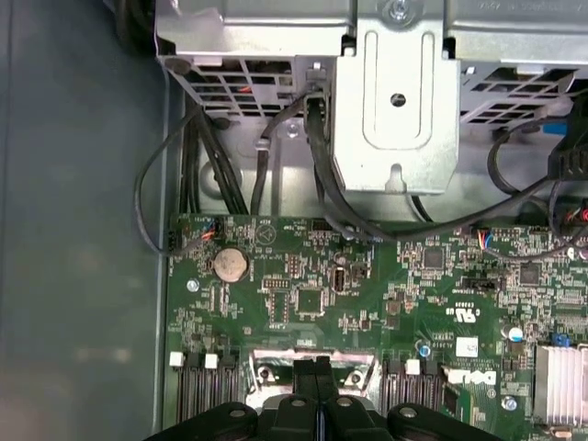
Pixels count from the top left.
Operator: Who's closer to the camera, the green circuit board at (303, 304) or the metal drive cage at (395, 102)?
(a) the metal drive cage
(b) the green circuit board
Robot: a
